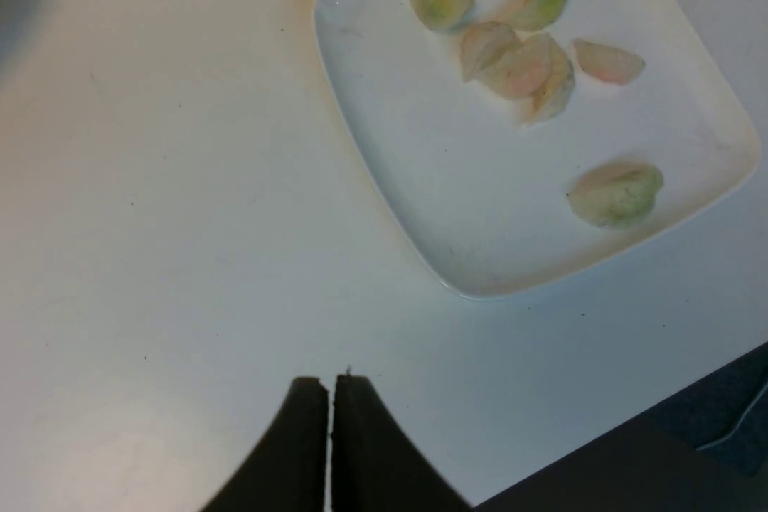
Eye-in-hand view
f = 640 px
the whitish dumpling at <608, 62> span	1.7 inches
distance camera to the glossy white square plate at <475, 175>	16.1 inches
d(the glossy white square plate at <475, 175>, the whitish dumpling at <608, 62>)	4.7 inches
